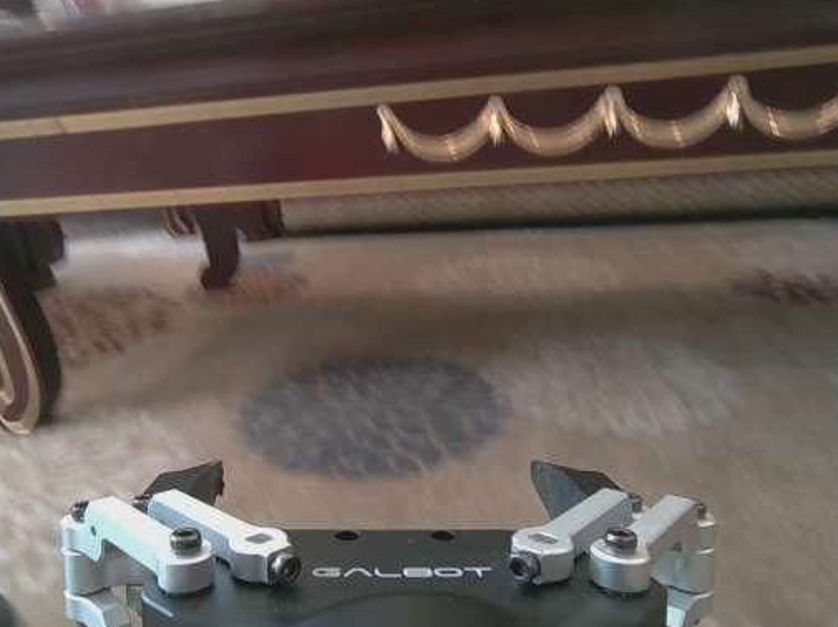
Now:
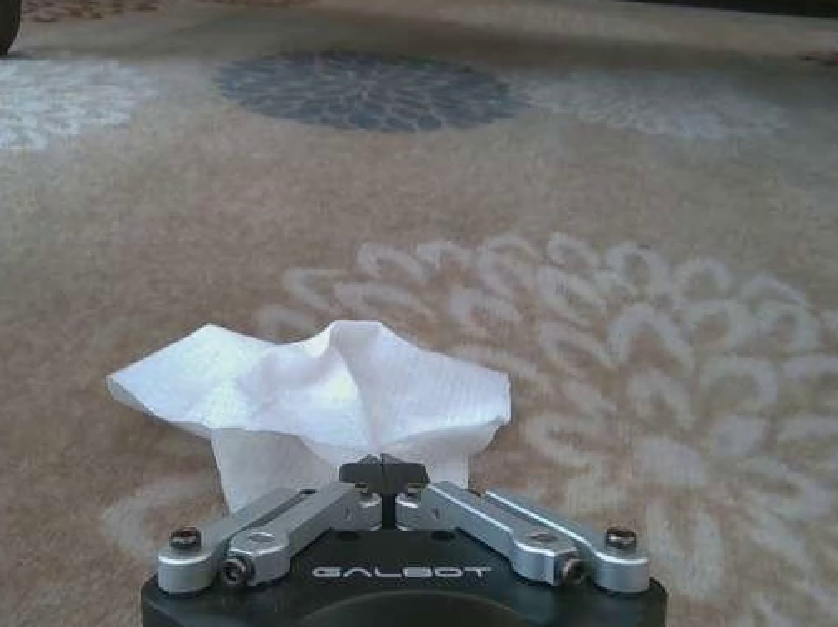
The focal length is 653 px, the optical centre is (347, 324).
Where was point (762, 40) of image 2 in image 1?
[698, 268]
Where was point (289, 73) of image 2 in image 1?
[299, 403]
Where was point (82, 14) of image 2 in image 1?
[105, 346]
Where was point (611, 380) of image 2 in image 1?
out of view
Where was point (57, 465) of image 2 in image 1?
out of view
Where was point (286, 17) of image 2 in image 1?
[282, 316]
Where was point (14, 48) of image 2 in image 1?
[56, 411]
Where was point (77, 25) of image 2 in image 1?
[104, 363]
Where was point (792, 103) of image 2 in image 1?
[737, 361]
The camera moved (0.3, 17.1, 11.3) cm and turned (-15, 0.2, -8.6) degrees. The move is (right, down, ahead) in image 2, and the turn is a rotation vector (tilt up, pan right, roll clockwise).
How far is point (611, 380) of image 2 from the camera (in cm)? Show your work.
Same point in image 1: out of view, so can't triangulate
Estimated depth ≈ 31.8 cm
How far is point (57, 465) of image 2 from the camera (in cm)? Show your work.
Same point in image 1: out of view, so can't triangulate
Estimated depth ≈ 25.6 cm
